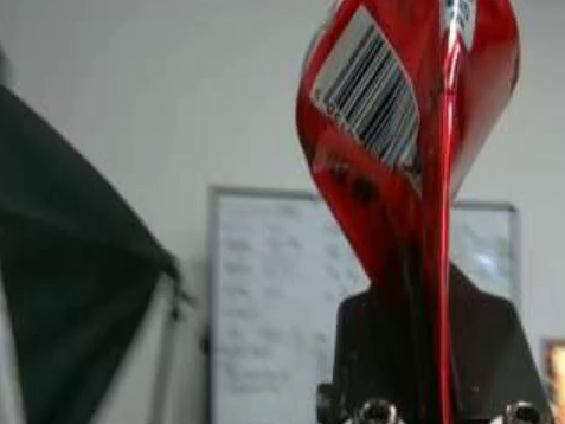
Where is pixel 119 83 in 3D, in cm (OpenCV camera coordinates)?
(-68.1, -40.5, 259.4)

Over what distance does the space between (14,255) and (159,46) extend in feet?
5.29

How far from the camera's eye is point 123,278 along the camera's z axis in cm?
127.5

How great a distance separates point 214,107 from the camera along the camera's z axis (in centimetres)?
261.1

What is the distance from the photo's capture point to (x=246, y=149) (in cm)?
260.1

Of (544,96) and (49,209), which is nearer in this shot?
(49,209)

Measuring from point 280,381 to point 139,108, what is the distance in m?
1.06

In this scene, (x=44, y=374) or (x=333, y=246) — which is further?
(x=333, y=246)

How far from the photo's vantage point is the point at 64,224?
1.20 m

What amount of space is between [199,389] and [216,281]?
36.9 centimetres

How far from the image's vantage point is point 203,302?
2490 millimetres

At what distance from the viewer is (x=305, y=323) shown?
2.40m

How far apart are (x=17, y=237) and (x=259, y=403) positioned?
1393mm

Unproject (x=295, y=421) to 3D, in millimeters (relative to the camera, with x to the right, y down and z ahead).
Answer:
(58, 651, 2357)

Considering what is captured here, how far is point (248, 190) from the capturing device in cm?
242.2

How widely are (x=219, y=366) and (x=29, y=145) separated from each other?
4.340 feet

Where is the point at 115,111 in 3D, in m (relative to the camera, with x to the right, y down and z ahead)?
(-0.694, -0.313, 2.581)

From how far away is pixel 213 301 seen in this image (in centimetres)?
236.4

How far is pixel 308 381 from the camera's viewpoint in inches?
93.50

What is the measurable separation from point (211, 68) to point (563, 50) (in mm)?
1728
